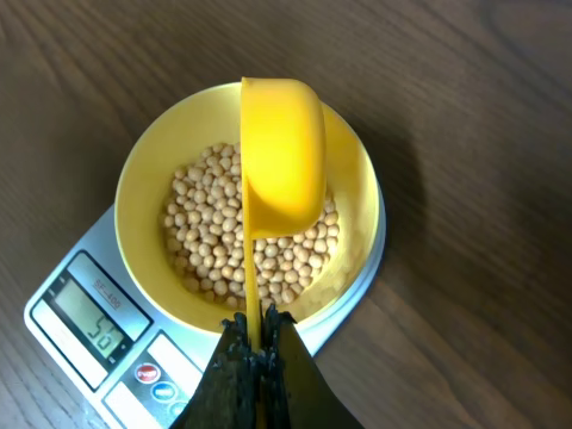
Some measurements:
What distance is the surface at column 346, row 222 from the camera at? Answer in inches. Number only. 7.8
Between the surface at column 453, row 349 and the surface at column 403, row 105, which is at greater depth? surface at column 403, row 105
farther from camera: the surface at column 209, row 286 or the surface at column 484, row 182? surface at column 484, row 182
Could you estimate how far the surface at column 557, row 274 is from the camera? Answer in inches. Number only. 9.6
